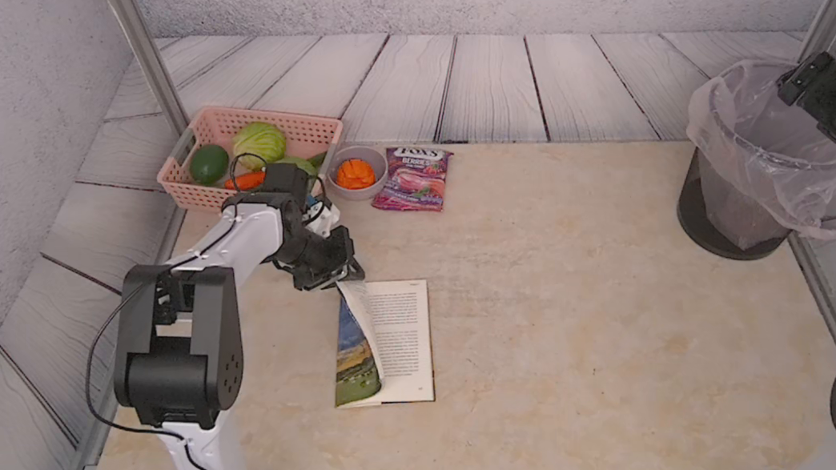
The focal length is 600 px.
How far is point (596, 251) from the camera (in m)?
1.065
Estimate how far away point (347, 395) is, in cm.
89.2
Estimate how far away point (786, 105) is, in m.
0.712
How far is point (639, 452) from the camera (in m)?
0.847
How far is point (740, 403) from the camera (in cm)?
89.3
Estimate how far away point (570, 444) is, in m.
0.855
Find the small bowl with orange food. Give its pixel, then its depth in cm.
(348, 174), 110.1 cm
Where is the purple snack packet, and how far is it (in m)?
(414, 180), 1.147 m
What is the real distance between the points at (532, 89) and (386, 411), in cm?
64.2
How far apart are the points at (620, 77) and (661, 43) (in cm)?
9.5
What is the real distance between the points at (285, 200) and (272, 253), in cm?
6.8
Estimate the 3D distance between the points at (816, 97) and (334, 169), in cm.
76.1
